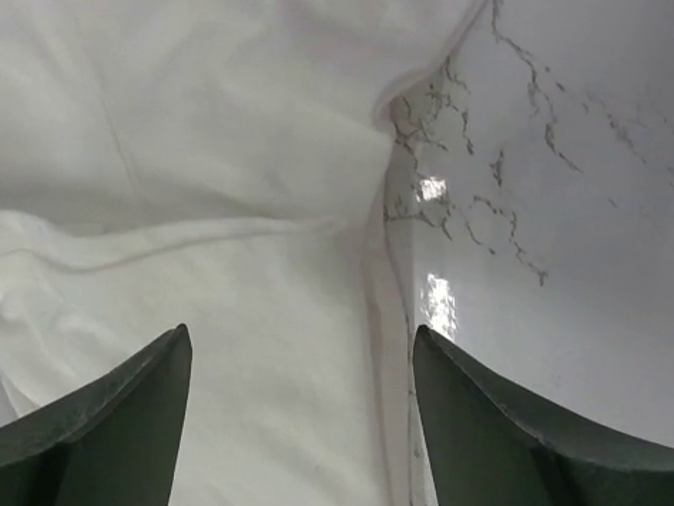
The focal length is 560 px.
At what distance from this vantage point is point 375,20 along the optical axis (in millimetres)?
167

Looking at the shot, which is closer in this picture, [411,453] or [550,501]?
[550,501]

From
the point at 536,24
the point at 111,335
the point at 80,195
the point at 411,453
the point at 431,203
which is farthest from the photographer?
the point at 80,195

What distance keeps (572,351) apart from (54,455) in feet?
0.466

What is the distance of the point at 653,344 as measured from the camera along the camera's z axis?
15.4 centimetres

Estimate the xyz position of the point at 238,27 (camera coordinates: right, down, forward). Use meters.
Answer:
(-0.034, -0.077, 0.190)

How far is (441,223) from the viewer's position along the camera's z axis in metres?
0.174

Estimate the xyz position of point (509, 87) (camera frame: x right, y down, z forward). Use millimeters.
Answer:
(47, -45, 155)

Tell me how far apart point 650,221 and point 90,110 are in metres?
0.214

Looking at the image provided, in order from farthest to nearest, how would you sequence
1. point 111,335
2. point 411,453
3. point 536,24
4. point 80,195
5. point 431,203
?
point 80,195 → point 111,335 → point 411,453 → point 431,203 → point 536,24

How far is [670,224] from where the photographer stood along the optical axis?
5.70 inches

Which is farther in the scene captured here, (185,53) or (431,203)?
(185,53)

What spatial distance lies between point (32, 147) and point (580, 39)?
0.240m

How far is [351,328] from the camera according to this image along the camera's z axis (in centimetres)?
19.4

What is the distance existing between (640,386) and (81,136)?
0.233 meters

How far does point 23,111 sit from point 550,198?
23.8 centimetres

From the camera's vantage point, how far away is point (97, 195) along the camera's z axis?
247 mm

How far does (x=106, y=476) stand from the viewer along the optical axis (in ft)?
0.279

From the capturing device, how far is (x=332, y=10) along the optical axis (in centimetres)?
17.3

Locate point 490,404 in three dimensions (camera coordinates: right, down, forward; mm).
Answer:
(26, 25, 94)

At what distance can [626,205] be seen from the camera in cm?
14.9

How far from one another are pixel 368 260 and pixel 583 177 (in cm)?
7.0

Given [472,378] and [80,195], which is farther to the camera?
[80,195]
